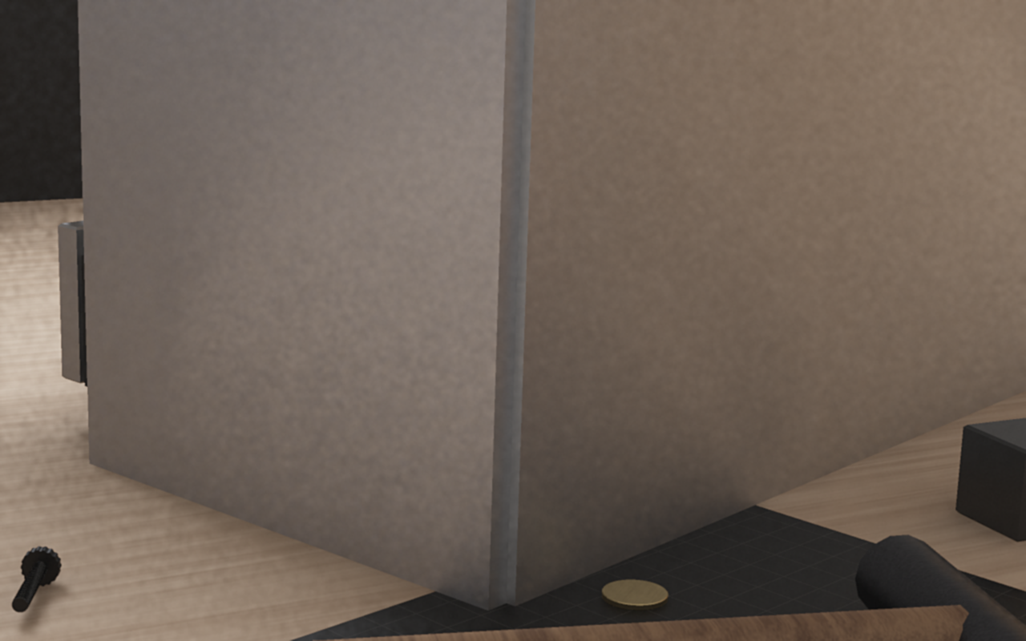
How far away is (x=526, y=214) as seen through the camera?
0.526m

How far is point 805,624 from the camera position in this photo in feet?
1.585

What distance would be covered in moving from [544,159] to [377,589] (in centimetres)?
14.6

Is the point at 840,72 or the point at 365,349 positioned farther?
the point at 840,72

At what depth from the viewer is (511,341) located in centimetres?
53.6

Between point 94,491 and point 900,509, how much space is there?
0.290 m

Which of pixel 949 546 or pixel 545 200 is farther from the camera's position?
pixel 949 546

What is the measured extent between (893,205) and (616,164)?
0.180 metres

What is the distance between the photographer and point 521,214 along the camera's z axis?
527 mm

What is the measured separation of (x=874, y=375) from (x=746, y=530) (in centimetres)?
11.2

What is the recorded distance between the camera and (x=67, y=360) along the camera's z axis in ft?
2.353

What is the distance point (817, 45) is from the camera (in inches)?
24.80

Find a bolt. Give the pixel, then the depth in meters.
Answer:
(36,574), 0.546 meters

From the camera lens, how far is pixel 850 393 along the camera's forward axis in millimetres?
693

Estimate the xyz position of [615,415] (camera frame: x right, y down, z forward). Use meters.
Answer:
(0.033, 0.030, 0.576)

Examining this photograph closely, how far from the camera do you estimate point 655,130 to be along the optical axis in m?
0.566

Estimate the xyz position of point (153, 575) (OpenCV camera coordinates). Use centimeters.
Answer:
(-11.3, 8.1, 57.0)

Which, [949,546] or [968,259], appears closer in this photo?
[949,546]
